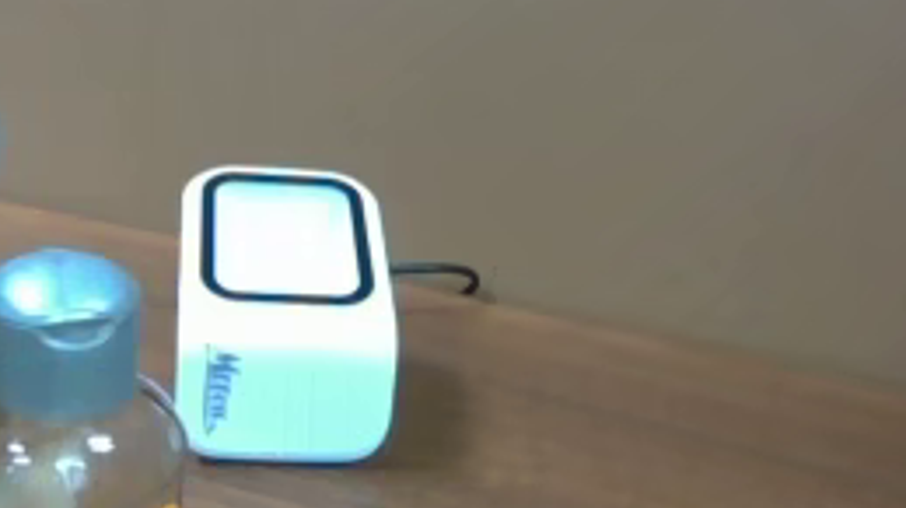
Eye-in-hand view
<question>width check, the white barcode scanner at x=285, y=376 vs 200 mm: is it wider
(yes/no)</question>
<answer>No</answer>
